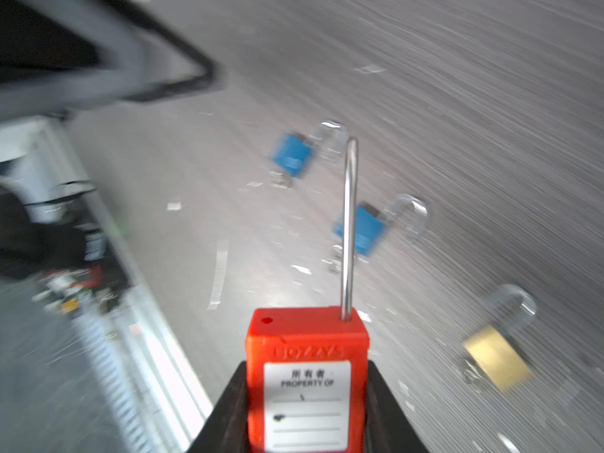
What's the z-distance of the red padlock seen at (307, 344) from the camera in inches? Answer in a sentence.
It's roughly 3.0 inches from the lens.
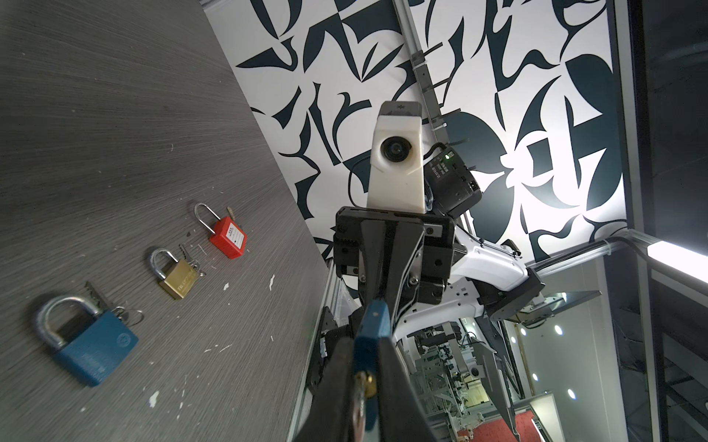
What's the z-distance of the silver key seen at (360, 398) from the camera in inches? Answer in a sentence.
It's roughly 3.0 inches from the lens.
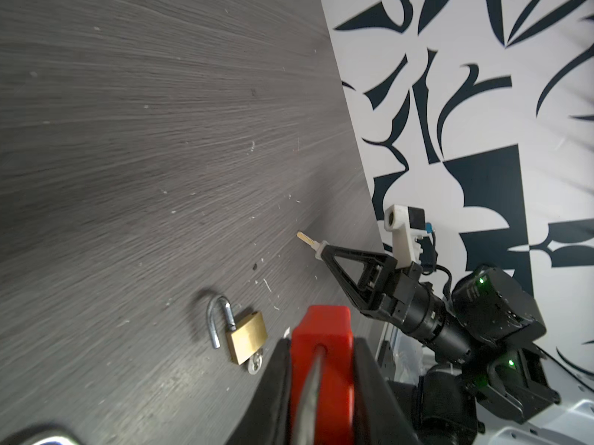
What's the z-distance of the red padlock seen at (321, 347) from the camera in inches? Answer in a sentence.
It's roughly 3.2 inches from the lens.
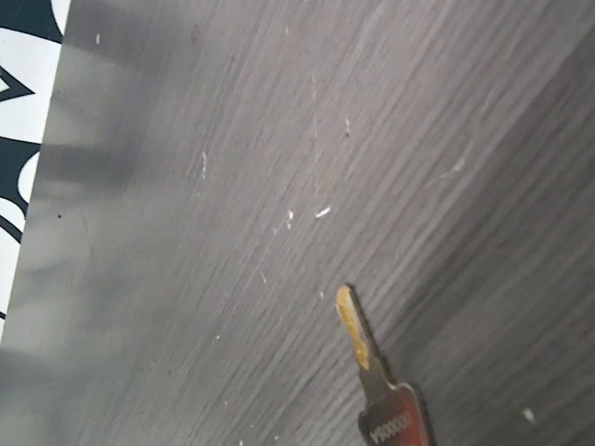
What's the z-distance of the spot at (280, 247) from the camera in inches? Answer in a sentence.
It's roughly 6.3 inches from the lens.
